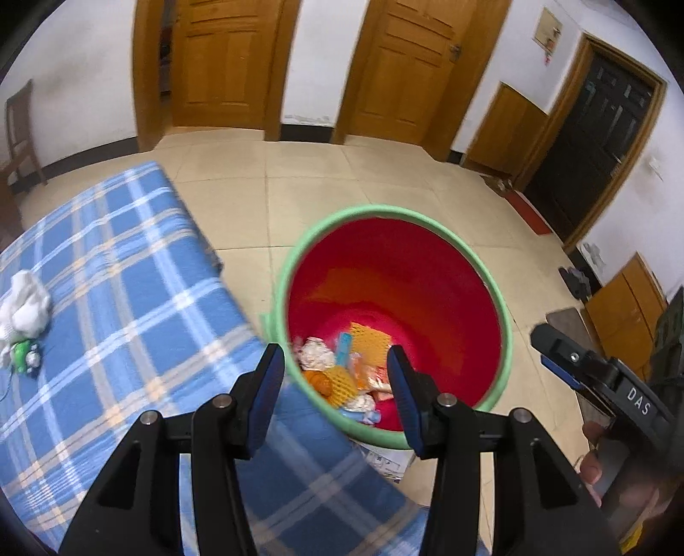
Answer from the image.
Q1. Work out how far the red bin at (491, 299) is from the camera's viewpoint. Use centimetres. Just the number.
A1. 26

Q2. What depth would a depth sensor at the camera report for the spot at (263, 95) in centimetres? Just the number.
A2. 136

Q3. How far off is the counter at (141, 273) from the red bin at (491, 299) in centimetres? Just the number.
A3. 34

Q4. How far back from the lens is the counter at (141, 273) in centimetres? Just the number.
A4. 16

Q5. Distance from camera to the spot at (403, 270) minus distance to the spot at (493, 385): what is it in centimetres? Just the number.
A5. 16

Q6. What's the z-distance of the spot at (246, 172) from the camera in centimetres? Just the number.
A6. 122

